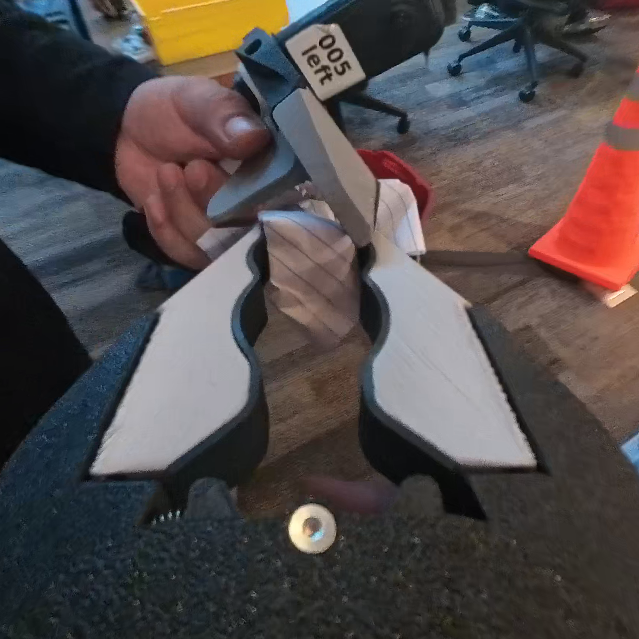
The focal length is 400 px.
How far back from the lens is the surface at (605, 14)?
90.2 inches
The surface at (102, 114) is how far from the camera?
8.5 inches
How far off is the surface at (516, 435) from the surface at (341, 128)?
70.6 inches
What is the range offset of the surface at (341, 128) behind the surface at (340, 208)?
60.1 inches
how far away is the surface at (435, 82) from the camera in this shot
75.8 inches
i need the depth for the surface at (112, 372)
3.2 inches
